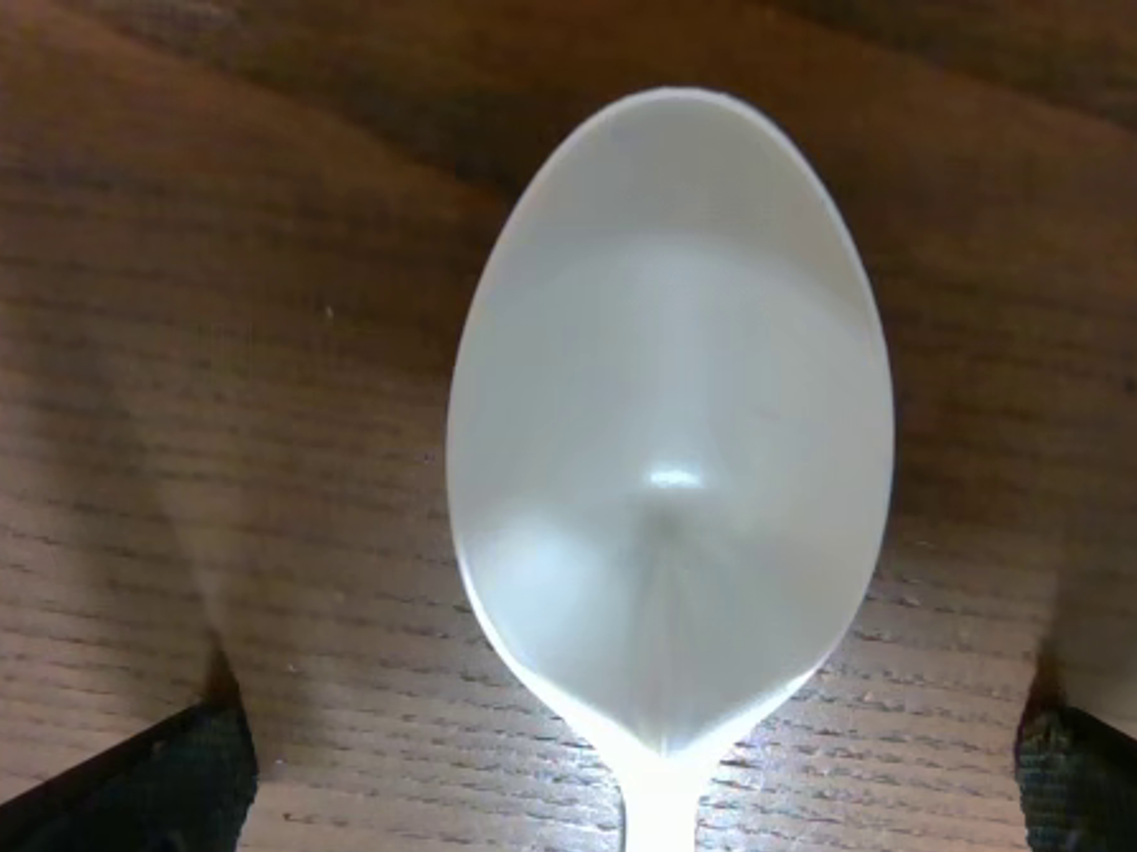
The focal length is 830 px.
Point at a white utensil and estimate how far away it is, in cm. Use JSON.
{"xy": [672, 410], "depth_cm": 6.9}
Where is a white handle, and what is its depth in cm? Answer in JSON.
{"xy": [660, 812], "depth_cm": 9.7}
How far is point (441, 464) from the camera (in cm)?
8.1
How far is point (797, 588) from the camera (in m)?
0.07
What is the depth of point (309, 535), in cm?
8.4
